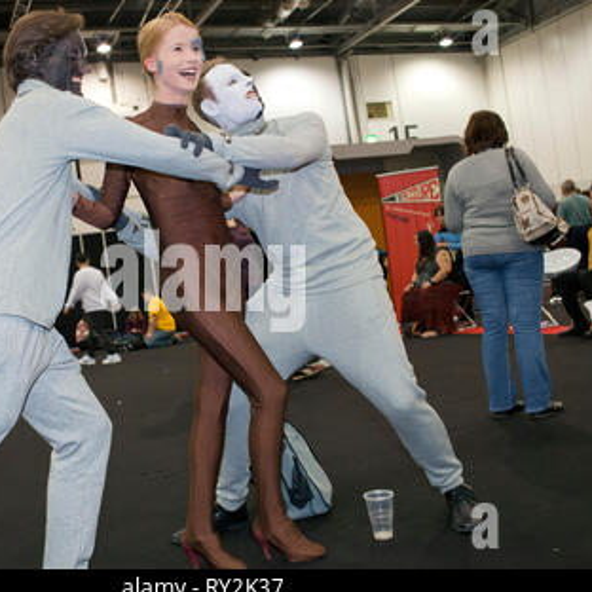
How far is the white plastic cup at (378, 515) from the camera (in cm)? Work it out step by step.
Opposite edges: (378, 489), (378, 541)
Real size: about 16.0 cm
Size in the image = 541 - 489 = 52 px
Focal length: about 750 px
Depth = focal length * real size / size in the image = 750 * 16.0 / 52 = 230.8 cm
